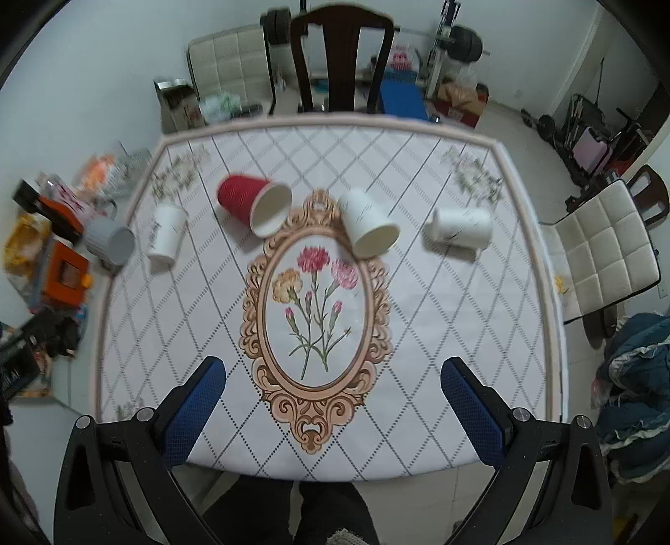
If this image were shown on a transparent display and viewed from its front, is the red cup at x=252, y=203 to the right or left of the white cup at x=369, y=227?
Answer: Left
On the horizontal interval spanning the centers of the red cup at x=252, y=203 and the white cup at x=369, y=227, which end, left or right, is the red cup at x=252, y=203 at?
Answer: Left
